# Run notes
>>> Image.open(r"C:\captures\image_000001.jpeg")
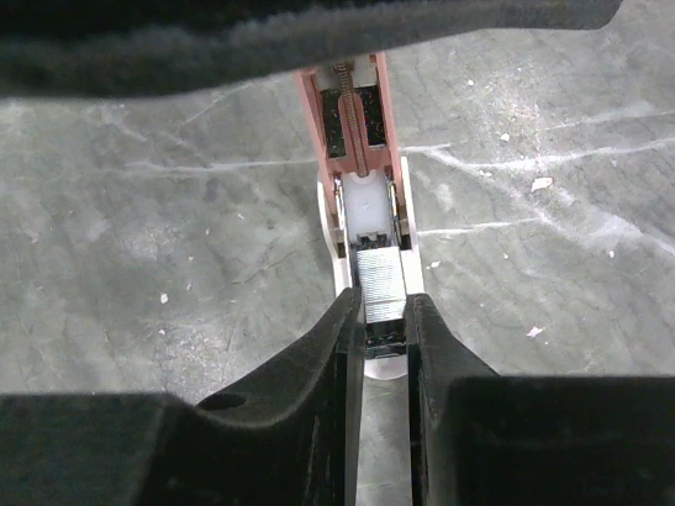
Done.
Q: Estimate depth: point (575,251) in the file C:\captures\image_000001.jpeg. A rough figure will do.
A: Around 17 centimetres.
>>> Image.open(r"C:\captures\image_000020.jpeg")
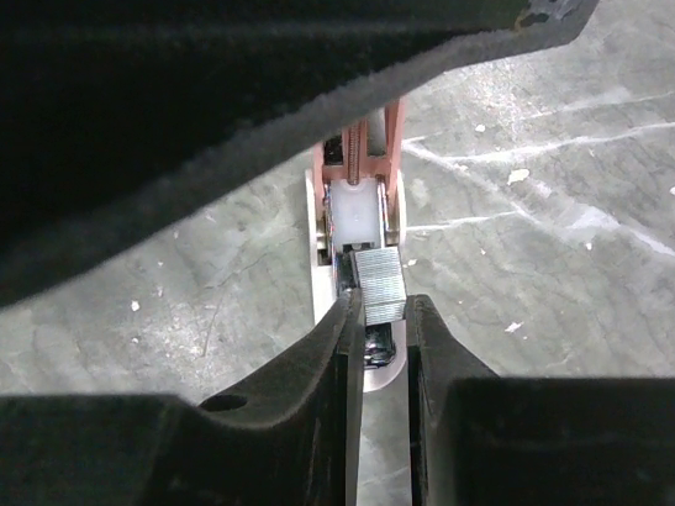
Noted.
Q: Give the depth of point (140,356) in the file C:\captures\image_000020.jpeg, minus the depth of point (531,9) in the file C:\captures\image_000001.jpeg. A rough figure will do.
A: 12 centimetres.
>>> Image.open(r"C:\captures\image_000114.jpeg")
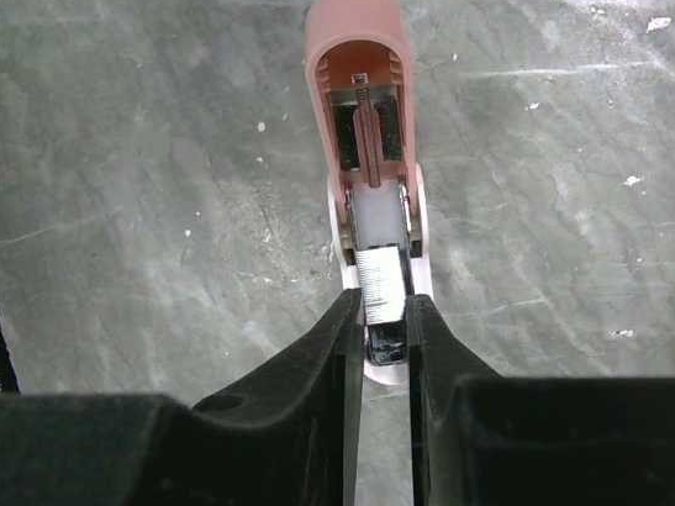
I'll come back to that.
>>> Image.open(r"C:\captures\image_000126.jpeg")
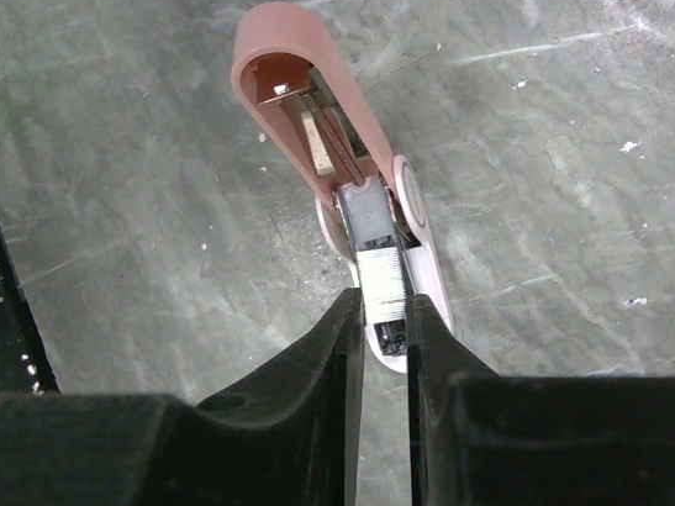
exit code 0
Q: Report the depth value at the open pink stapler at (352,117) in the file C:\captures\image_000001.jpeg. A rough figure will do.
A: Around 14 centimetres.
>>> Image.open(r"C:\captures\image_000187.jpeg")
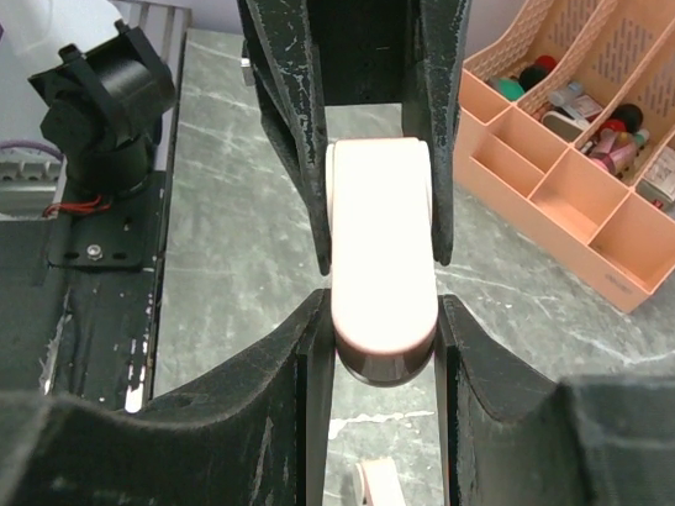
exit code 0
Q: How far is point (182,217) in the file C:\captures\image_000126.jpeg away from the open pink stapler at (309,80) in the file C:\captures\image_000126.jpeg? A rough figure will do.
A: Around 10 centimetres.
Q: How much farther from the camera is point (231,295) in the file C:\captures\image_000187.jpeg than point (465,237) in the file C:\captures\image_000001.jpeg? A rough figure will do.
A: 31 centimetres.
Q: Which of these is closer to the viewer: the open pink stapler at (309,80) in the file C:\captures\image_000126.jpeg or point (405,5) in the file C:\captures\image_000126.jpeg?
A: The open pink stapler at (309,80) in the file C:\captures\image_000126.jpeg.
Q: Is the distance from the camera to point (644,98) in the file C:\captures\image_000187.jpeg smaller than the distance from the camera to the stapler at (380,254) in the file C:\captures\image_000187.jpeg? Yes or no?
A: No.
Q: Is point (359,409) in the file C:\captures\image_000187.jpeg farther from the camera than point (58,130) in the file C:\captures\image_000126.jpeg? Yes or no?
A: Yes.
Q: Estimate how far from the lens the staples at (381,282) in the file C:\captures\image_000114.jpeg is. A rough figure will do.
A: Around 15 centimetres.
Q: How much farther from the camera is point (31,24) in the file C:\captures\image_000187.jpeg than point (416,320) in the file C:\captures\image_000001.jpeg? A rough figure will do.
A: 26 centimetres.
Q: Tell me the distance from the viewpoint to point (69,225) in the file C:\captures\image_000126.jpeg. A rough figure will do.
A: Around 22 centimetres.
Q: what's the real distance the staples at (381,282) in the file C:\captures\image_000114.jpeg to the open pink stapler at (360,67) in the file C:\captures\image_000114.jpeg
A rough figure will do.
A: Around 6 centimetres.
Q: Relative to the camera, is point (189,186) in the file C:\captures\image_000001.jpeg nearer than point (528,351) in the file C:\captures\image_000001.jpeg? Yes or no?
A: No.
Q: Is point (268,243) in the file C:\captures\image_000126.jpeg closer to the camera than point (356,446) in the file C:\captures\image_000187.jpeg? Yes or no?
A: Yes.
